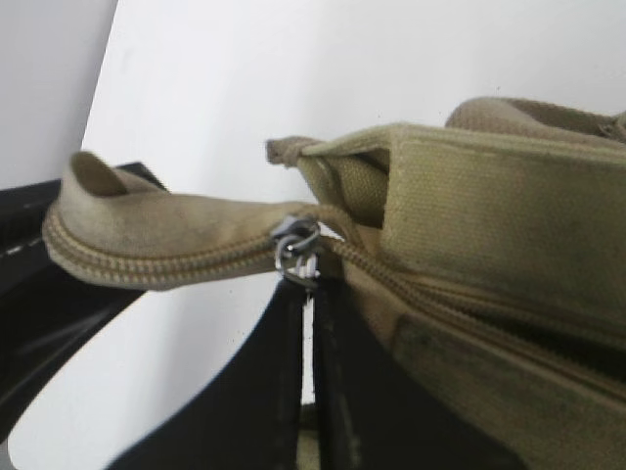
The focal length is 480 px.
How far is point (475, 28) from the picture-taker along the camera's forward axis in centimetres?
33.9

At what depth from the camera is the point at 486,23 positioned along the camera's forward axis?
13.18 inches

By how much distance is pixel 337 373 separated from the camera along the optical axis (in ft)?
0.255

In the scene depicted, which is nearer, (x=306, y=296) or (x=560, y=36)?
(x=306, y=296)

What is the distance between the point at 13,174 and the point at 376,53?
0.516 metres

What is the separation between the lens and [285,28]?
0.431 m

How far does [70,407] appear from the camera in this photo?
0.511 meters

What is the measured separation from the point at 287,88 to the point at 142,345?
28.1 centimetres

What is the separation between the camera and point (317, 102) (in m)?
0.405

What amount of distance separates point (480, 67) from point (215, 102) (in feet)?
0.814

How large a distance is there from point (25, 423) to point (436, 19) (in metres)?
0.596

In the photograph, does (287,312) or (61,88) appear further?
(61,88)

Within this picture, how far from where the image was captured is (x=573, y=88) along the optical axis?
30.0cm

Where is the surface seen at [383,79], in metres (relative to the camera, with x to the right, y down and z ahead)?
(0.054, -0.107, 0.376)

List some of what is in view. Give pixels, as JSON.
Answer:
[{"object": "slider", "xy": [295, 244]}, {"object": "zipper", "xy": [168, 265]}]

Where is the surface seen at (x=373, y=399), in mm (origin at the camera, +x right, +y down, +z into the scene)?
(8, 26, 70)

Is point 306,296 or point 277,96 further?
point 277,96

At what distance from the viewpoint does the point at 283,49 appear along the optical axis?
1.410ft
